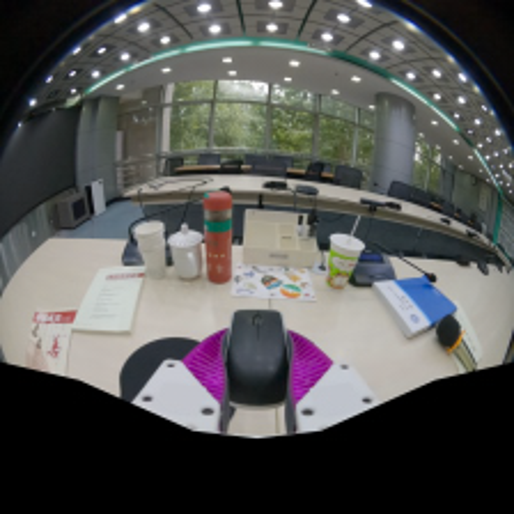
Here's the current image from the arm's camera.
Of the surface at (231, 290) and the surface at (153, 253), the surface at (153, 253) is higher.
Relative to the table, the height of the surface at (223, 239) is 12.0 centimetres.
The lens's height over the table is 32.2 centimetres.
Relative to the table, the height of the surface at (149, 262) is 5.4 centimetres.
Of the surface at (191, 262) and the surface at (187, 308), the surface at (191, 262) is higher.
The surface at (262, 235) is 6.9 centimetres above the table.
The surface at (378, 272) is 3.2 centimetres above the table.
